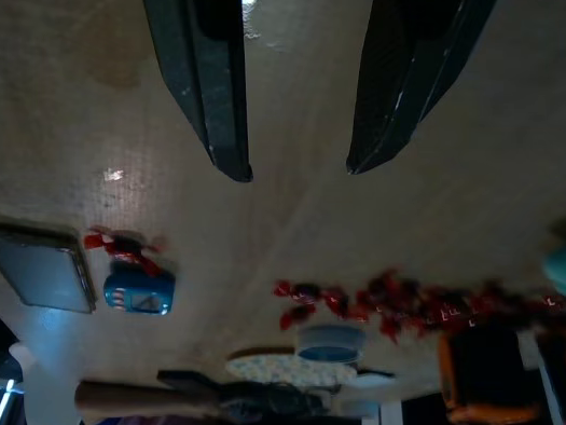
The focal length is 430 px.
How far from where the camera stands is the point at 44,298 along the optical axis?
1.303 feet

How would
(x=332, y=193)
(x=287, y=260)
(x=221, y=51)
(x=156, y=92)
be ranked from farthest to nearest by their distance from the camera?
1. (x=287, y=260)
2. (x=332, y=193)
3. (x=156, y=92)
4. (x=221, y=51)

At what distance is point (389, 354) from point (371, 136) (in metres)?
0.514

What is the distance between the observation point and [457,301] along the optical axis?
0.372m

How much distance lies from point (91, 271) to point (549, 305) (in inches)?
15.56

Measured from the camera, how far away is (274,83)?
0.183 meters

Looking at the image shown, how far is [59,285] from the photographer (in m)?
0.364

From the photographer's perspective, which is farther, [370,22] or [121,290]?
[121,290]

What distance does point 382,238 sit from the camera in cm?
29.5

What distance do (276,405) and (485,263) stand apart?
55.9 centimetres

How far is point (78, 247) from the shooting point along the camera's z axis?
32.0 centimetres

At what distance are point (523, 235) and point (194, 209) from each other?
8.35 inches

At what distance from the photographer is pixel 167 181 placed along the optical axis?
246mm

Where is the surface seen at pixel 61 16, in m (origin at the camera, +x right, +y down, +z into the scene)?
(-0.082, -0.073, 0.159)

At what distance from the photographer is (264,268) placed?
1.119 ft

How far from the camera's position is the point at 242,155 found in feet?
0.300

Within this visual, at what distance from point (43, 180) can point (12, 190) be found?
2.9 centimetres

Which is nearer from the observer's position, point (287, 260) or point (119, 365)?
point (287, 260)

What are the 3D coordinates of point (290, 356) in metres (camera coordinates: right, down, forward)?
(0.008, 0.188, 0.556)

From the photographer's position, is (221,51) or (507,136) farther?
(507,136)

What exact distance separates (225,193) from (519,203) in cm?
16.9

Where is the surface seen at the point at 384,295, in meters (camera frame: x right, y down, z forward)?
(0.082, 0.067, 0.355)

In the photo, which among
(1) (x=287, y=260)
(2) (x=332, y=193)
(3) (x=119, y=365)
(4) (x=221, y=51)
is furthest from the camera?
(3) (x=119, y=365)
